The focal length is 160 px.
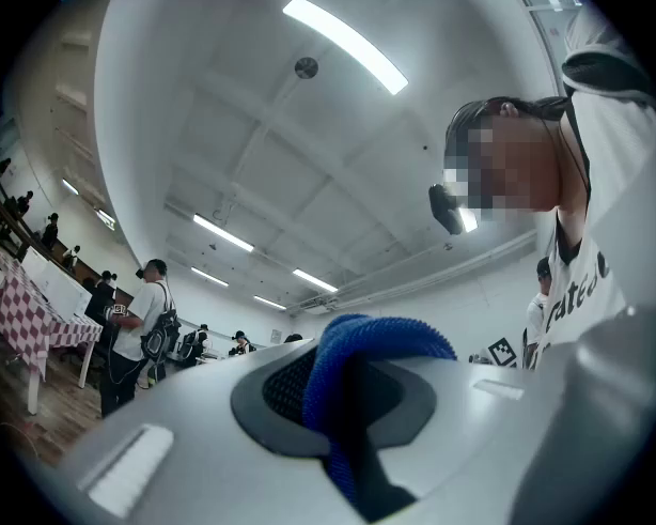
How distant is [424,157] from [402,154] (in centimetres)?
38.4

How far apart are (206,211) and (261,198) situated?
4.800 feet

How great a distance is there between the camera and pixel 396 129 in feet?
6.015

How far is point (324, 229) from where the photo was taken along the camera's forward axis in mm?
3555

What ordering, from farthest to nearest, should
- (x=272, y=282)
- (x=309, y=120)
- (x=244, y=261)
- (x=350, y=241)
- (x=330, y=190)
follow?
(x=272, y=282)
(x=244, y=261)
(x=350, y=241)
(x=330, y=190)
(x=309, y=120)

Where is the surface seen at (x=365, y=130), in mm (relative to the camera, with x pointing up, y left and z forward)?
(1912, -551, 1922)

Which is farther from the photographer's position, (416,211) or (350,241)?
(350,241)

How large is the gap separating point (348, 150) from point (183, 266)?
6.167m

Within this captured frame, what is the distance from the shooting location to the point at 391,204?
9.392 feet

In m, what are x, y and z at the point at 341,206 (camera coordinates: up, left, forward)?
(1.098, -0.262, 3.072)

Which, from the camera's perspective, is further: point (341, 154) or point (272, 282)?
point (272, 282)

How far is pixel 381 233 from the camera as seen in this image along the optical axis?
3.528m

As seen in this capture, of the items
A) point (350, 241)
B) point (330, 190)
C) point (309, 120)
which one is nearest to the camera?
point (309, 120)

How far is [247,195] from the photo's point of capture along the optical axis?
9.259 ft

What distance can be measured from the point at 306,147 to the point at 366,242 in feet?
7.963

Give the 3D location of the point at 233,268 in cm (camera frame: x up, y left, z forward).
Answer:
(-21.6, 306.3, 480.6)

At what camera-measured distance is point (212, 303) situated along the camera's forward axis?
192.40 inches

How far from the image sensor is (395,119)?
170.7 centimetres

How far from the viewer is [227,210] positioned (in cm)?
309.5

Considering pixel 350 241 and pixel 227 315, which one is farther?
pixel 227 315

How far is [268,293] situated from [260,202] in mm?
3758

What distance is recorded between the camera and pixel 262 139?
2.052 metres

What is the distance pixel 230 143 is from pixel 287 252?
9.107 ft
